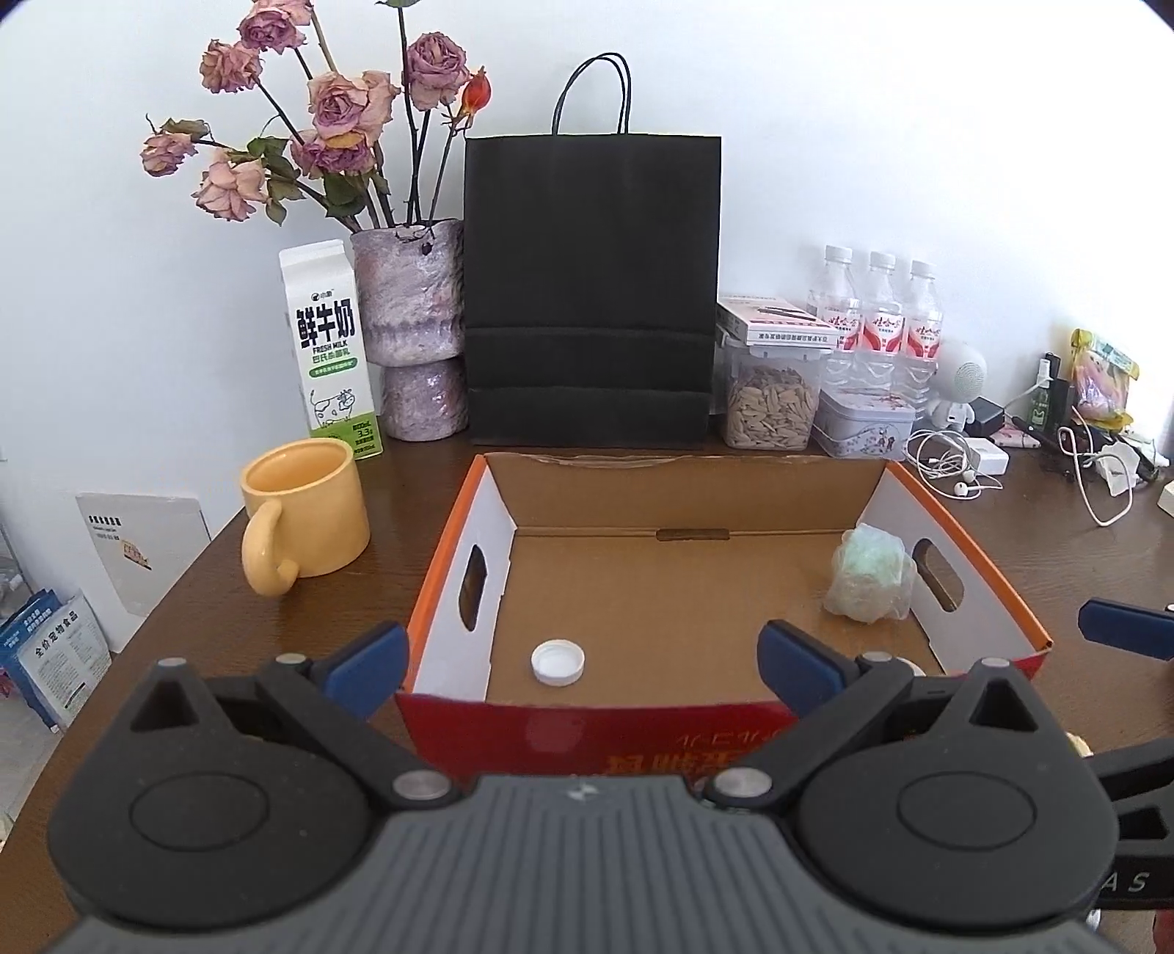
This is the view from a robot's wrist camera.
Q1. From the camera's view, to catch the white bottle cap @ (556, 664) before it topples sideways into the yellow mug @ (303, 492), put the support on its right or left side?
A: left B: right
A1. A

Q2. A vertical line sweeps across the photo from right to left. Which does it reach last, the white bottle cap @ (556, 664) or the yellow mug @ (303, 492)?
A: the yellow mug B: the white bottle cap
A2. A

